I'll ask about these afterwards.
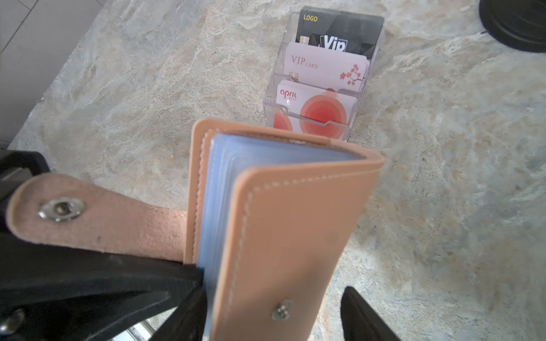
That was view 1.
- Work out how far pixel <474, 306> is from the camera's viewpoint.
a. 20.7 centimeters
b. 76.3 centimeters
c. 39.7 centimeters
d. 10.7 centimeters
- a
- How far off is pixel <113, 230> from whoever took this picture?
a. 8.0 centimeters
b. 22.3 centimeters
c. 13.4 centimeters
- a
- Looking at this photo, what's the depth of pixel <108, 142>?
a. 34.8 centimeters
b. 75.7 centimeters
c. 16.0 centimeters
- a
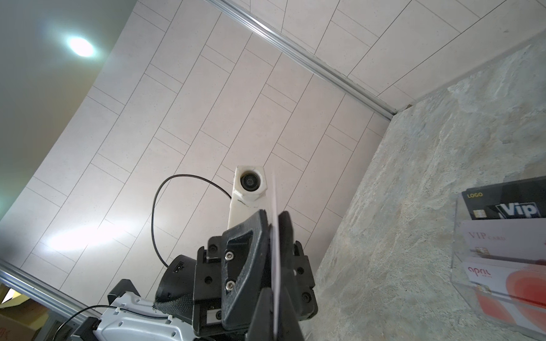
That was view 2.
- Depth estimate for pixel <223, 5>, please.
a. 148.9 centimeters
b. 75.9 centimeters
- b
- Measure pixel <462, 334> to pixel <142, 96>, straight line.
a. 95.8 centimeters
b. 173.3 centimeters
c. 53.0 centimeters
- a
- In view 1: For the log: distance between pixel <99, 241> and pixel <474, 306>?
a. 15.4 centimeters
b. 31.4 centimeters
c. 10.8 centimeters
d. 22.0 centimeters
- b
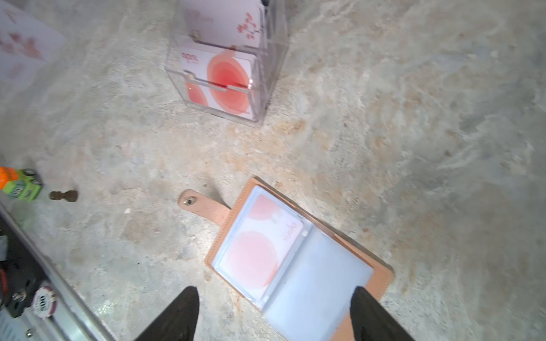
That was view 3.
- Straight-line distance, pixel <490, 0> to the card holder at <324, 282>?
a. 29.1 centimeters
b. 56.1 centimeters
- a
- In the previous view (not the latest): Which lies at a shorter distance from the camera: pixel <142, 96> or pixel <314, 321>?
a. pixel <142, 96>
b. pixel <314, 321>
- b
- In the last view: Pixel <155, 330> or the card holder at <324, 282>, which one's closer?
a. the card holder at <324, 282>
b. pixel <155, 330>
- b
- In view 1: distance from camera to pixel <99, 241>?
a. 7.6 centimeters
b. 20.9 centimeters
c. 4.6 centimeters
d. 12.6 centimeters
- a
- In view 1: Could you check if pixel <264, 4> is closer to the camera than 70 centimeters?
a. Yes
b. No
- a
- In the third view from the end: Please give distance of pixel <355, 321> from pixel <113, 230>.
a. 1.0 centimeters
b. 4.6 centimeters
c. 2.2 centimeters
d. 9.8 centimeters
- d
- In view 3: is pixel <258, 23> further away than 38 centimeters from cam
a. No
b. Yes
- a
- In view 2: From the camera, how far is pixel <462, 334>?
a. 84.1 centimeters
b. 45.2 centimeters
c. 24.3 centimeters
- c
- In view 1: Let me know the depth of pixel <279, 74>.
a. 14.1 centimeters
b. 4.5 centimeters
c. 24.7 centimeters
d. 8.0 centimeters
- c
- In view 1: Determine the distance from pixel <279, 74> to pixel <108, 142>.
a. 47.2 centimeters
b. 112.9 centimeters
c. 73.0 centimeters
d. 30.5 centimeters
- d
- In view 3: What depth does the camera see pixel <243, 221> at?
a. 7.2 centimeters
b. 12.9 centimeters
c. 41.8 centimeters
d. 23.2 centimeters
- d
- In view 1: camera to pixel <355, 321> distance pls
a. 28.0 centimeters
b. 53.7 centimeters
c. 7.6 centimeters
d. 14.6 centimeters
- c
